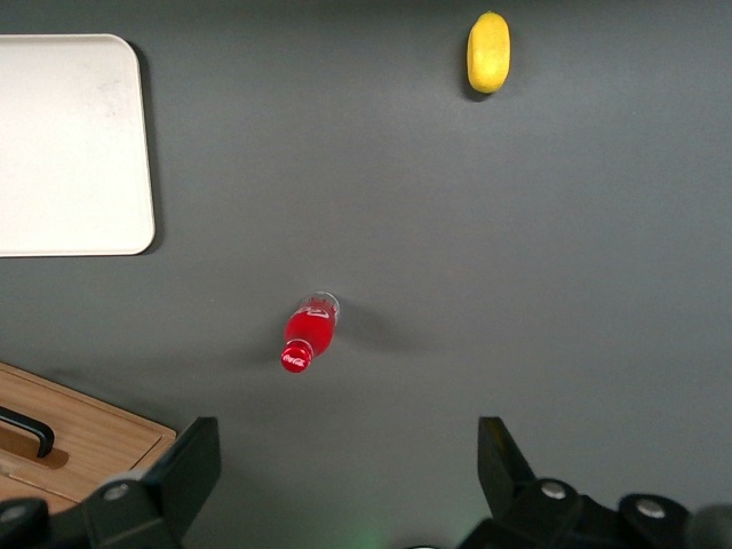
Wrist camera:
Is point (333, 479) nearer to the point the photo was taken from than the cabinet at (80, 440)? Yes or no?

No.

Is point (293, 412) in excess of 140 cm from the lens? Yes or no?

No.

